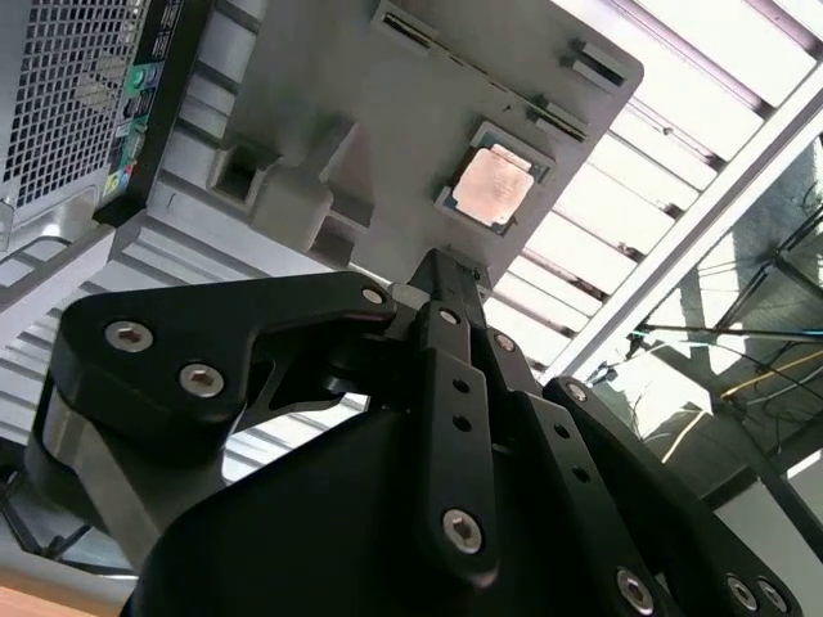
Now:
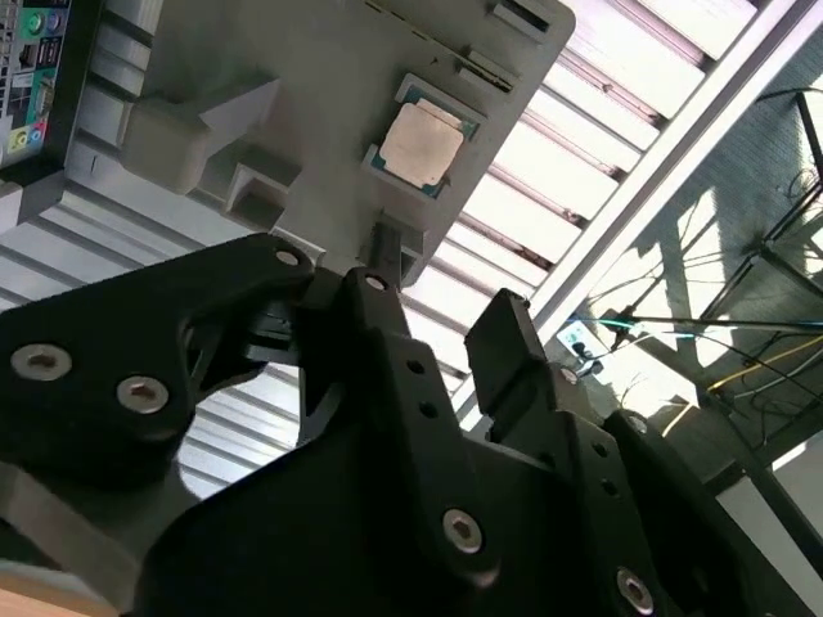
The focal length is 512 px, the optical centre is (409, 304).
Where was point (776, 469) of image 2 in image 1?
[791, 477]
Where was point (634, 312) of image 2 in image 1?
[649, 321]
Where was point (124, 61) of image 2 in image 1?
[208, 106]
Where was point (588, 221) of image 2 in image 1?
[643, 255]
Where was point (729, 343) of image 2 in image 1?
[742, 351]
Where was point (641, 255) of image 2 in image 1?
hidden
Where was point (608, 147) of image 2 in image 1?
[666, 186]
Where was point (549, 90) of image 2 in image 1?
[613, 134]
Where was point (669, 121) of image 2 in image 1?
[726, 163]
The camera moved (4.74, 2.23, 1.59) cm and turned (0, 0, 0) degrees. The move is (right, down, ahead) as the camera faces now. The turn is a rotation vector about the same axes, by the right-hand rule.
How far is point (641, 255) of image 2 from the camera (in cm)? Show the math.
Same point in image 1: hidden, so can't triangulate
Estimated depth ≈ 126.2 cm
